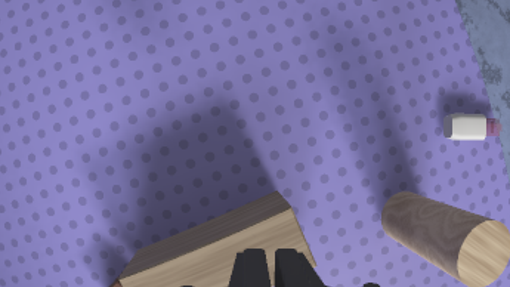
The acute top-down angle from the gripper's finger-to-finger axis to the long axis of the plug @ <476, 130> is 0 deg.
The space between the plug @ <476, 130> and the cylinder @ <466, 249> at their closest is 0.041 meters.
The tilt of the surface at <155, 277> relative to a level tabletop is 0 deg.
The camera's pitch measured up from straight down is 5 deg.
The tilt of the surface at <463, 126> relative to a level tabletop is 4 deg.
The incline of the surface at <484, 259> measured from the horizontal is 0 deg.
